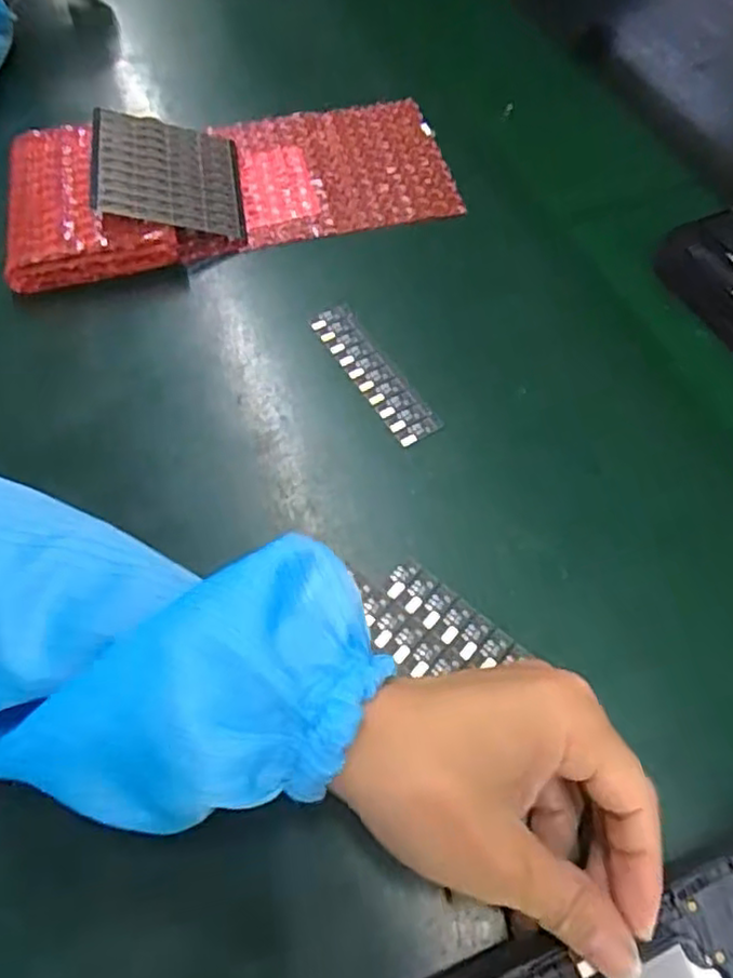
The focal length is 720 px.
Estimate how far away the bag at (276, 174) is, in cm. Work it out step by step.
Opposite edges: (5, 218), (437, 139)
Actual size: about 27.4 cm
Apparent size = sqrt((437 - 5)^2 + (218 - 139)^2) = 439 px
Depth = focal length * actual size / apparent size = 720 * 27.4 / 439 = 44.9 cm
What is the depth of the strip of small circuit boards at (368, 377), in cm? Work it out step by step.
Opposite edges: (321, 313), (424, 438)
Actual size: about 8.6 cm
Apparent size = sqrt((424 - 321)^2 + (438 - 313)^2) = 162 px
Depth = focal length * actual size / apparent size = 720 * 8.6 / 162 = 38.2 cm
